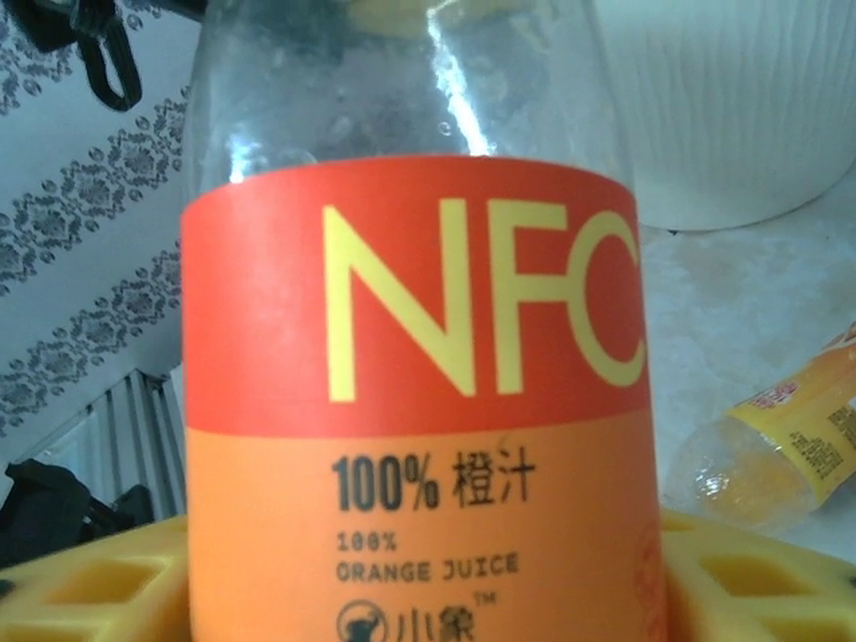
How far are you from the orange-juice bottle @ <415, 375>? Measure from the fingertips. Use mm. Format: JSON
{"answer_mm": 50}
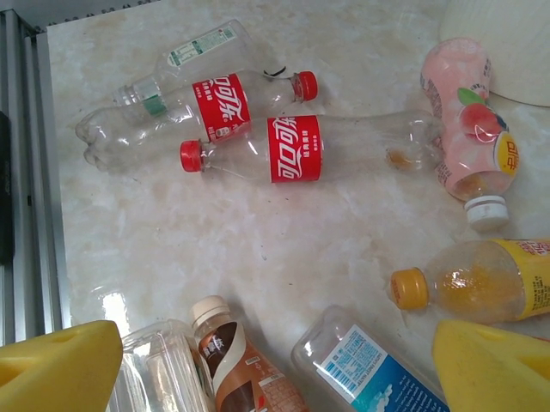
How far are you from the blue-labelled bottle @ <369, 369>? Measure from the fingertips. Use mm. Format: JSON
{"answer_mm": 148}
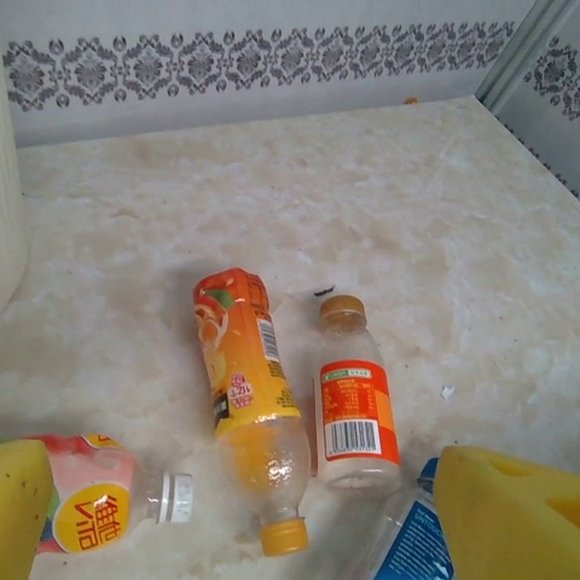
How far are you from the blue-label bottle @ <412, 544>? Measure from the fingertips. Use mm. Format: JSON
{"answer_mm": 256}
